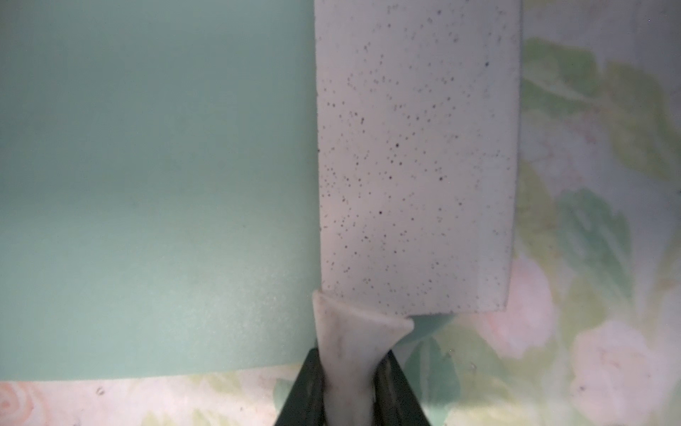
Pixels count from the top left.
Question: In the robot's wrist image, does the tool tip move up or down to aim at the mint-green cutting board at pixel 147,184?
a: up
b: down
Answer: a

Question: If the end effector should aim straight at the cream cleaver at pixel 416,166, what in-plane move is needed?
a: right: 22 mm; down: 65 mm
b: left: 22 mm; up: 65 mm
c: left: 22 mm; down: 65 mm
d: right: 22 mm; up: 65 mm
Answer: d

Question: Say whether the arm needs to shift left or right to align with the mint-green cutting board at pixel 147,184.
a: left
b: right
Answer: a

